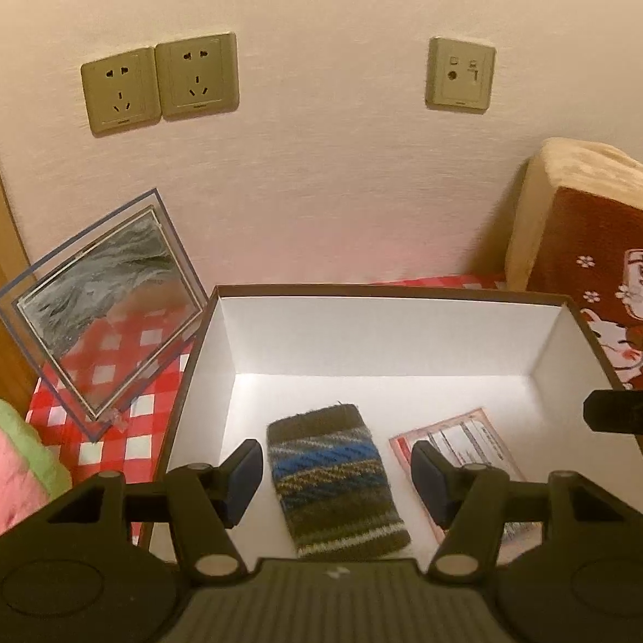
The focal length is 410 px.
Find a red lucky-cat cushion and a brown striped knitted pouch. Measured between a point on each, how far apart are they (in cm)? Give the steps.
Red lucky-cat cushion: at (614, 275), depth ≈ 33.7 cm
Brown striped knitted pouch: at (338, 483), depth ≈ 32.9 cm
Gap across the image ≈ 33.1 cm
Depth gap = 33.7 - 32.9 = 0.8 cm
Total distance = sqrt(gap across the image^2 + depth gap^2) = sqrt(33.1^2 + 0.8^2) = 33.1 cm
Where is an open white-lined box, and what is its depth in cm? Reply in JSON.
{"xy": [383, 340], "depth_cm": 40.3}
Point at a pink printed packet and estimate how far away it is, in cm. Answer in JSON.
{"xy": [460, 447], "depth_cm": 37.5}
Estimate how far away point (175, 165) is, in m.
0.409
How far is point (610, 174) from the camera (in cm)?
33.0
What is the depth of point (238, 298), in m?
0.366
